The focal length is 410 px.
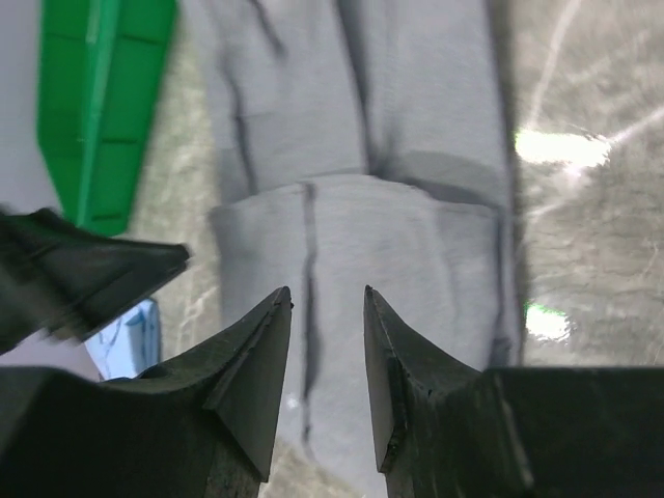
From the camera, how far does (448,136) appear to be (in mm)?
213

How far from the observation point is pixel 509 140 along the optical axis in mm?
193

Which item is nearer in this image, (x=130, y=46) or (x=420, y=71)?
(x=420, y=71)

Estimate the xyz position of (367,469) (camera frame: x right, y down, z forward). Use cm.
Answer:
(1.7, 13.9, 25.3)

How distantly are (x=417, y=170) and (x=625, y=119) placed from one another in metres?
0.099

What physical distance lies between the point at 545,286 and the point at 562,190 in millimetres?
45

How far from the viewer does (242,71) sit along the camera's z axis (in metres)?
0.333

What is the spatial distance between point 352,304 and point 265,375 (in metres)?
0.150

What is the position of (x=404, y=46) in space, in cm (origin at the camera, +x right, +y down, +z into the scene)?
(3.5, -11.1, 22.4)

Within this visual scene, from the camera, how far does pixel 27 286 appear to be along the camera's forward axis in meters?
0.250

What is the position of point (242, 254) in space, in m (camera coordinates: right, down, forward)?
(-0.080, 0.006, 0.333)

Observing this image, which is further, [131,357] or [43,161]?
[43,161]

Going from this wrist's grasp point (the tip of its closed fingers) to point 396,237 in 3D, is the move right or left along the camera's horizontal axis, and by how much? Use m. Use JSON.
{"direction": "right", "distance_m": 0.037}

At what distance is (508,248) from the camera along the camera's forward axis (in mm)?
196

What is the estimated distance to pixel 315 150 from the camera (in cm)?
27.8

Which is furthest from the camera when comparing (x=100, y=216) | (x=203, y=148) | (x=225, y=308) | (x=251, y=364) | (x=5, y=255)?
(x=100, y=216)

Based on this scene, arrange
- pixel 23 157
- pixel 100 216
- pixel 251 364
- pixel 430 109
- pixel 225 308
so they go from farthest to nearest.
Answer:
pixel 23 157, pixel 100 216, pixel 225 308, pixel 430 109, pixel 251 364

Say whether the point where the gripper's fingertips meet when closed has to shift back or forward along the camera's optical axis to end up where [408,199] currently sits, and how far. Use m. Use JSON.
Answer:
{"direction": "forward", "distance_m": 0.067}

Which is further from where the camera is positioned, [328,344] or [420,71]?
[328,344]

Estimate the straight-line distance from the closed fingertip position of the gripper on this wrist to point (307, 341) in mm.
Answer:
137

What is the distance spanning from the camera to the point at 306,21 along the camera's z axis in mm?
268

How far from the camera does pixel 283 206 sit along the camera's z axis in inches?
11.09

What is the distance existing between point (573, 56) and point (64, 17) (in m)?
0.633

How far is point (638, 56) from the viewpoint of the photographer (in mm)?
155

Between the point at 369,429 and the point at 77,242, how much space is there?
224 mm

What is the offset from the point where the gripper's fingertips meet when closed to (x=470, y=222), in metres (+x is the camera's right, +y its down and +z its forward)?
(0.069, -0.030, 0.050)
